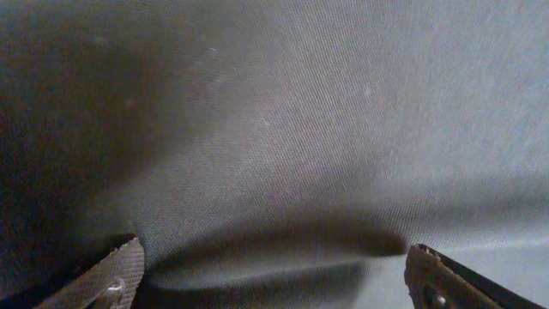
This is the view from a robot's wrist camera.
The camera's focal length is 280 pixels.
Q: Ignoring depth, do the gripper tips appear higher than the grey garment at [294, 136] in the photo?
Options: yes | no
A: no
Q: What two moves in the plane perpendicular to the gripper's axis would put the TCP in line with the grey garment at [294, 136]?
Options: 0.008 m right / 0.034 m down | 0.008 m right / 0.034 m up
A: 0.008 m right / 0.034 m up
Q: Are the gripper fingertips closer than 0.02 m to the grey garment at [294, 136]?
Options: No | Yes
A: No
